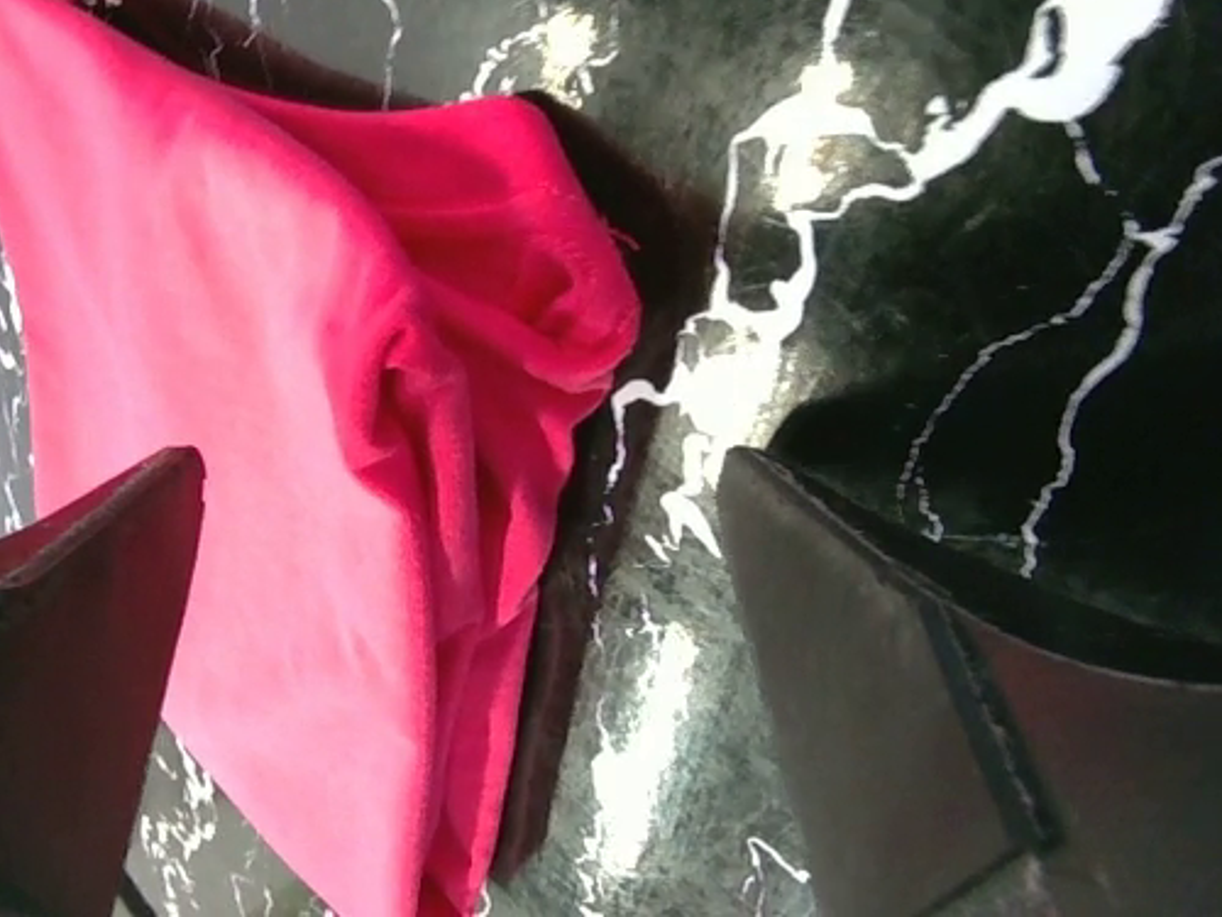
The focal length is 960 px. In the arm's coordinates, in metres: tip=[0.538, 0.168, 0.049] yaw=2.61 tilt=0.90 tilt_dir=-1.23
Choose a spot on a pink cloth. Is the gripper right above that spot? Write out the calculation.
Pink cloth: pixel (375, 306)
Spot straight below the gripper: (542, 424)
Error right in the picture ≈ -0.015 m
Error up in the picture ≈ 0.022 m
Picture right, in the arm's axes = (cos(yaw), sin(yaw)) = (cos(2.61), sin(2.61)) = (-0.862, 0.507)
Picture up, in the arm's axes = (-sin(yaw), cos(yaw)) = (-0.507, -0.862)
Move = error right × picture right + error up × picture up = -0.015 × (-0.862, 0.507) + 0.022 × (-0.507, -0.862) = (0.002, -0.027) m
Goal = tip + move = (0.538, 0.168) + (0.002, -0.027) = (0.540, 0.141) m
Distance to move = √(0.002² + (-0.027)²) = 0.027 m
Lined up (within 0.02 m)? 0.027 ≥ 0.02, so no
